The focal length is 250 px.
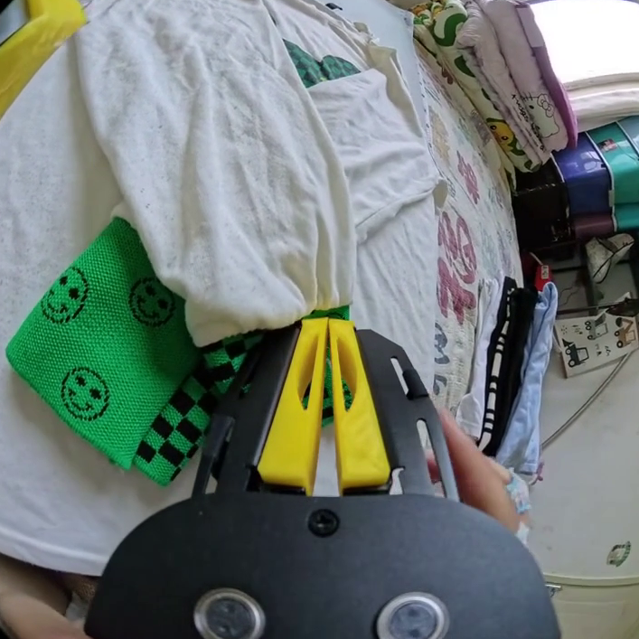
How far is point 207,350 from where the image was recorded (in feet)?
0.491

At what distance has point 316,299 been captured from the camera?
183mm

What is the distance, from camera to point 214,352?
146 millimetres

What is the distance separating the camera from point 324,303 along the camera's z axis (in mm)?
191

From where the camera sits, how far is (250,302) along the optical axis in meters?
0.139

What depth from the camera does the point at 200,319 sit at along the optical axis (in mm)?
133

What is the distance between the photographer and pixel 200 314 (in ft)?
0.430

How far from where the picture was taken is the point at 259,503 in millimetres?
47

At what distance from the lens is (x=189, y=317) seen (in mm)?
132
